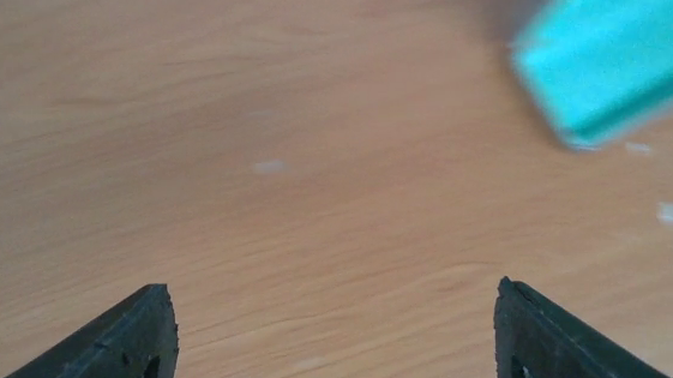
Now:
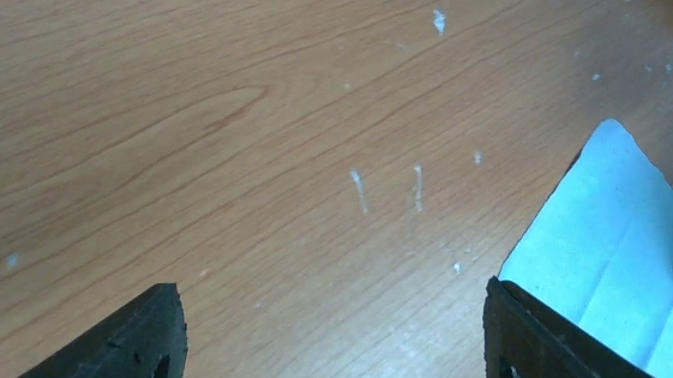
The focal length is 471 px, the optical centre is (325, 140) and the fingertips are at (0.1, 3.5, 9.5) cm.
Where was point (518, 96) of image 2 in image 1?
out of view
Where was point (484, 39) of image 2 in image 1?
out of view
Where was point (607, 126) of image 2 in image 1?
out of view
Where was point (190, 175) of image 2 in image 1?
[424, 325]
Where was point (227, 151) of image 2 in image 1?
[453, 312]
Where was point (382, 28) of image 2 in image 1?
[605, 218]
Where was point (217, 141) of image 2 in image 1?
[448, 302]
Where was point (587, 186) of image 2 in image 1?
out of view
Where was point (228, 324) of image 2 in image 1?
out of view
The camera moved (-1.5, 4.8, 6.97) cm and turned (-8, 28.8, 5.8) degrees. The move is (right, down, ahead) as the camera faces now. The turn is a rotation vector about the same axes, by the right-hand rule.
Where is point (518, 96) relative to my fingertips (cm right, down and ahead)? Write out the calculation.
In image 1: out of view, so can't triangulate
Depth by eye ≈ 24.8 cm
Right of the camera = (x - centre x) * depth / focal length = (518 - 325) * 24.8 / 471 = 10.2 cm
Down from the camera = (y - centre y) * depth / focal length = (96 - 140) * 24.8 / 471 = -2.3 cm
From the fingertips = (right, down, depth) - fingertips = (10.2, -2.3, 24.8) - (0.1, 3.5, 9.5) = (10.1, -5.8, 15.3) cm
Would closing now pinch that exact spot? no
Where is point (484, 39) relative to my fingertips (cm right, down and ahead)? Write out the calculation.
In image 1: out of view, so can't triangulate
Depth by eye ≈ 24.6 cm
Right of the camera = (x - centre x) * depth / focal length = (484 - 325) * 24.6 / 471 = 8.3 cm
Down from the camera = (y - centre y) * depth / focal length = (39 - 140) * 24.6 / 471 = -5.3 cm
From the fingertips = (right, down, depth) - fingertips = (8.3, -5.3, 24.6) - (0.1, 3.5, 9.5) = (8.2, -8.8, 15.1) cm
Would closing now pinch that exact spot? no
